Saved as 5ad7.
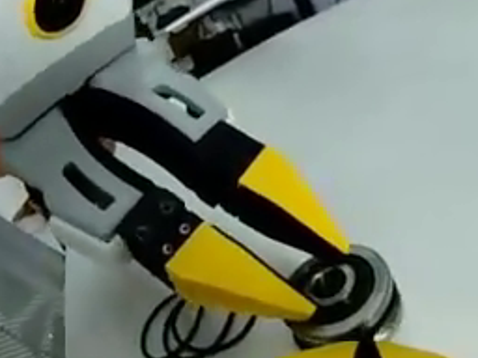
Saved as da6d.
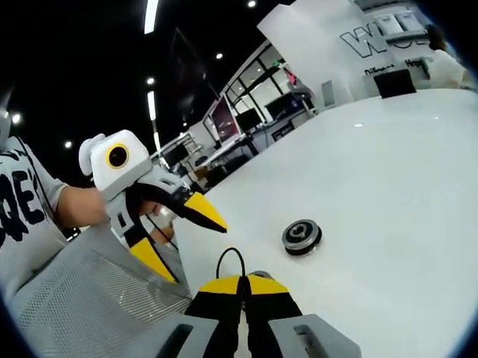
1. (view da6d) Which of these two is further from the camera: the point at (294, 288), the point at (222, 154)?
the point at (222, 154)
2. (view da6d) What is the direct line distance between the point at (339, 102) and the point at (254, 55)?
around 2032 millimeters
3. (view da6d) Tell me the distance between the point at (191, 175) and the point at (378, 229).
around 3813 millimeters
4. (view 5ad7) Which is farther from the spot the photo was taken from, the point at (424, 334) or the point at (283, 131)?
the point at (283, 131)
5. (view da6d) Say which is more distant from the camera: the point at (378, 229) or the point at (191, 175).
the point at (191, 175)
